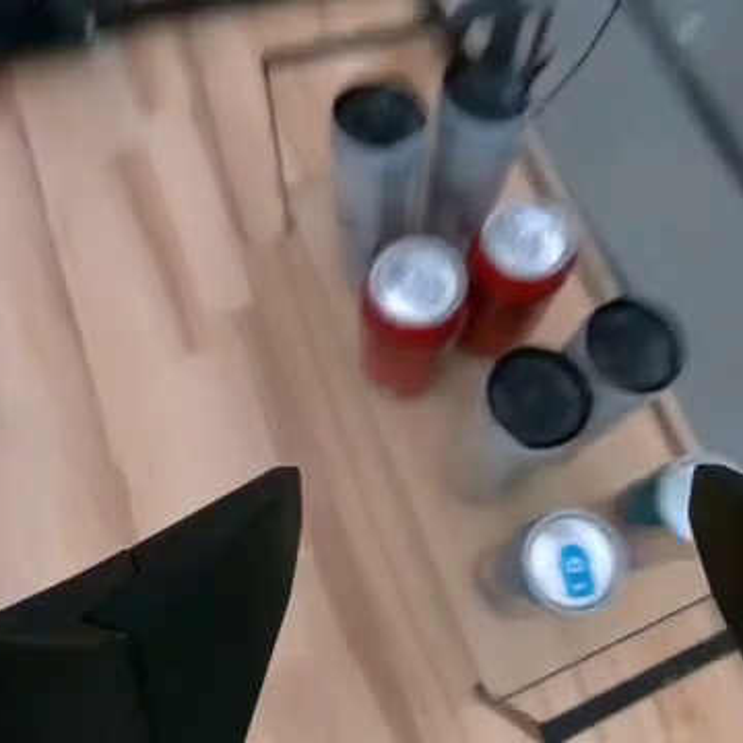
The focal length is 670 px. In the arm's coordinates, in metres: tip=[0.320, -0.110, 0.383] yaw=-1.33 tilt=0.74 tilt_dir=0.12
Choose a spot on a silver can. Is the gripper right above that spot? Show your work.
Silver can: at (554, 570)
Going straight down, the gripper lands at: (396, 603)
Offset right in the picture ≈ 0.069 m
Offset up in the picture ≈ 0.008 m
Picture right, in the arm's axes = (cos(yaw), sin(yaw)) = (cos(-1.33), sin(-1.33)) = (0.238, -0.971)
Picture up, in the arm's axes = (-sin(yaw), cos(yaw)) = (0.971, 0.238)
Move = offset right × picture right + offset up × picture up = 0.069 × (0.238, -0.971) + 0.008 × (0.971, 0.238) = (0.024, -0.065) m
Goal = tip + move = (0.320, -0.110) + (0.024, -0.065) = (0.344, -0.175) m
Length of the move = √(0.024² + (-0.065)²) = 0.069 m
Lined up (within 0.02 m)? 0.069 ≥ 0.02, so no
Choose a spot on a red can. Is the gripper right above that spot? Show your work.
Red can: at (415, 289)
Going straight down, the gripper lands at: (396, 603)
Offset right in the picture ≈ -0.001 m
Offset up in the picture ≈ 0.161 m
Picture right, in the arm's axes = (cos(yaw), sin(yaw)) = (cos(-1.33), sin(-1.33)) = (0.238, -0.971)
Picture up, in the arm's axes = (-sin(yaw), cos(yaw)) = (0.971, 0.238)
Move = offset right × picture right + offset up × picture up = -0.001 × (0.238, -0.971) + 0.161 × (0.971, 0.238) = (0.156, 0.039) m
Goal = tip + move = (0.320, -0.110) + (0.156, 0.039) = (0.476, -0.071) m
Length of the move = √(0.156² + 0.039²) = 0.161 m
Lined up (within 0.02 m)? 0.161 ≥ 0.02, so no
